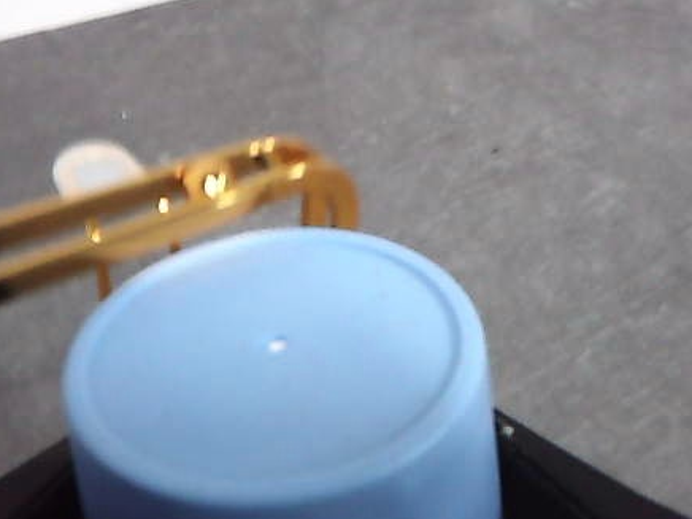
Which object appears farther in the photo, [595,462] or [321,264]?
[595,462]

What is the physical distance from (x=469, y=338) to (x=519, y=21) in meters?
0.539

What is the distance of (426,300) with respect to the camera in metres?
0.098

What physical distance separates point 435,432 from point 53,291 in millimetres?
306

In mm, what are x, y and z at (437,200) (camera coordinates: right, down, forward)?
(52, -33, 415)

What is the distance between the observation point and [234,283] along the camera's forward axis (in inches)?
4.04

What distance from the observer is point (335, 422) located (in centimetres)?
8.4

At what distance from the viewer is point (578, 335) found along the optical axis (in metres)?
0.347

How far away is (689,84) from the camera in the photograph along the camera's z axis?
0.523 meters

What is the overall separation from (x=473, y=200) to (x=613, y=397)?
141 millimetres

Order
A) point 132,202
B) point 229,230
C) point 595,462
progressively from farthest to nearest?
point 229,230, point 595,462, point 132,202

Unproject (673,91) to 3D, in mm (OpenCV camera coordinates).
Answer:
(222, -114, 514)

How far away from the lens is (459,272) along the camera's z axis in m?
0.374

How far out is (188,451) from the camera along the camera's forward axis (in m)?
0.081

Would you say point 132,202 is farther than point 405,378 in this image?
Yes

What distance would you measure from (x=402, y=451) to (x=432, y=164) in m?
0.370

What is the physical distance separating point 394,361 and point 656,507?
40 mm

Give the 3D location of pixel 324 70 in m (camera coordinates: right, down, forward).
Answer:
(-0.015, -0.133, 0.515)

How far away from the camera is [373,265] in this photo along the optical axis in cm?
10.4

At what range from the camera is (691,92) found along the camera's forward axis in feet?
1.691

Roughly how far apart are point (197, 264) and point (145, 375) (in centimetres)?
2.2

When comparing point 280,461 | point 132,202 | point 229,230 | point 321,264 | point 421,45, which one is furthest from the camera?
point 421,45

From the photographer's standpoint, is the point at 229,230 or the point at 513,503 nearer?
the point at 513,503
